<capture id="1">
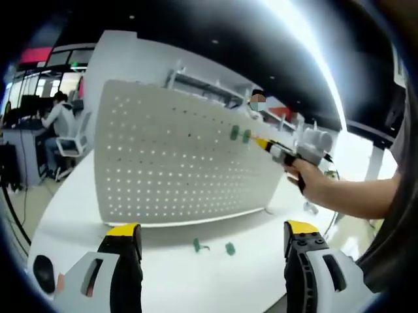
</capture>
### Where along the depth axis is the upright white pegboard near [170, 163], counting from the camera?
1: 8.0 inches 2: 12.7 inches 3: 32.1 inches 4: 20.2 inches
2: 12.7 inches

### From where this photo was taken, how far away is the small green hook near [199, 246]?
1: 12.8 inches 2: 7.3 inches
1: 12.8 inches

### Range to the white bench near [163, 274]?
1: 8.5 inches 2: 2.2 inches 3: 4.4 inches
1: 8.5 inches

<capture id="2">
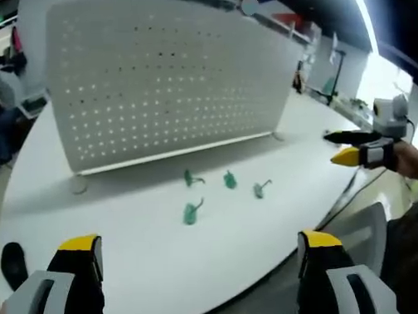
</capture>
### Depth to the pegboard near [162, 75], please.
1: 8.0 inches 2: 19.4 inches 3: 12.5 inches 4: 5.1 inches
3: 12.5 inches

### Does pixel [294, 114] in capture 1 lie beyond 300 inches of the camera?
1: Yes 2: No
2: No

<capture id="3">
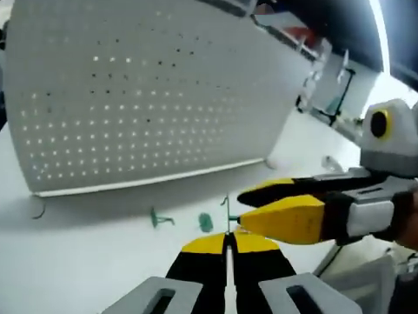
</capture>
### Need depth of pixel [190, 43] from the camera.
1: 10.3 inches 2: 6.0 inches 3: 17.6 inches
1: 10.3 inches

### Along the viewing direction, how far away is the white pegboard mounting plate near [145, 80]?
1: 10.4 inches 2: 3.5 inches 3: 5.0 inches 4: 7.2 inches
1: 10.4 inches

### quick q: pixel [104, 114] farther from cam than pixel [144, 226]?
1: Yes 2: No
2: No

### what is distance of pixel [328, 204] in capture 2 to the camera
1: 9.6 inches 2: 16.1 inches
2: 16.1 inches

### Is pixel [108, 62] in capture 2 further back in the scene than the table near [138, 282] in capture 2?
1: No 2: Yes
2: Yes

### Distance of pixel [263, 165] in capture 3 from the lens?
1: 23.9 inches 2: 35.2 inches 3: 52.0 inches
1: 23.9 inches

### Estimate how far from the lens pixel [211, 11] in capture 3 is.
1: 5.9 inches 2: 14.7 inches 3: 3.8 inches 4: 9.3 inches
4: 9.3 inches

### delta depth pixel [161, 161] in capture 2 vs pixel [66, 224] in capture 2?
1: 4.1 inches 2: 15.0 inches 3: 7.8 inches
3: 7.8 inches

